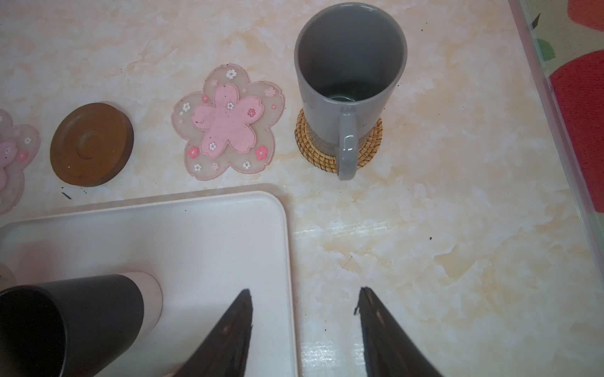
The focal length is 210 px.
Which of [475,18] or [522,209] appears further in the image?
[475,18]

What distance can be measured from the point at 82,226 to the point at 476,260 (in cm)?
46.8

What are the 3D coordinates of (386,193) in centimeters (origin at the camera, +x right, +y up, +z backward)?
(9.6, -1.4, -24.8)

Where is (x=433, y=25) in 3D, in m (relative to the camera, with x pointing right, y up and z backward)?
(0.173, 0.196, -0.285)

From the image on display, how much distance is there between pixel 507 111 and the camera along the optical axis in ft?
0.834

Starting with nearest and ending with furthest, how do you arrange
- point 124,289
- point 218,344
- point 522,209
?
point 218,344 < point 124,289 < point 522,209

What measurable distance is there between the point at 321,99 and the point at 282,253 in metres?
0.167

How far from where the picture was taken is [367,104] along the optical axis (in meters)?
0.146

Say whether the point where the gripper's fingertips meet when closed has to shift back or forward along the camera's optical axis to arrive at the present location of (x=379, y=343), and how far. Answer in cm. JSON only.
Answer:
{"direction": "back", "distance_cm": 2.3}

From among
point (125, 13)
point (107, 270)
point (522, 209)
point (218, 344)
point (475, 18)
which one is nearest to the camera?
point (218, 344)

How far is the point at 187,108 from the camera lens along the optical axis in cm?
29.0

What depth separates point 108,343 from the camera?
0.176 metres

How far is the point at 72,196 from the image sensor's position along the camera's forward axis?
0.919ft

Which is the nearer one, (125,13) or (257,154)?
(257,154)

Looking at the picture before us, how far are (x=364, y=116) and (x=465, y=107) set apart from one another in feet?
0.609

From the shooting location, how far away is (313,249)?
242 mm

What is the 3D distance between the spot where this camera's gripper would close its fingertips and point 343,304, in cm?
16.0

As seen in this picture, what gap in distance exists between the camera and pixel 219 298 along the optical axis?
239 mm

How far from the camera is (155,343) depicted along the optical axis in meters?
0.235

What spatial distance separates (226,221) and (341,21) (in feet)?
0.730

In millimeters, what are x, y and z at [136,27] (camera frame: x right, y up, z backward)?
(-260, 222, -326)

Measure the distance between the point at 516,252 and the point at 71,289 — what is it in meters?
0.413

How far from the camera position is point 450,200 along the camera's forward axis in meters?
0.240

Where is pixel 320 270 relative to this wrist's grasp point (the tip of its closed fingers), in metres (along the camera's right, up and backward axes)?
(0.018, -0.045, -0.143)

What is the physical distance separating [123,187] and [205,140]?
4.81 inches

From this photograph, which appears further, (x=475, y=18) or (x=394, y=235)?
(x=475, y=18)

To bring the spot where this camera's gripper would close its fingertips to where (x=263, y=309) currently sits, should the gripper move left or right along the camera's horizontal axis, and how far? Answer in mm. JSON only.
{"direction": "left", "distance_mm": 45}
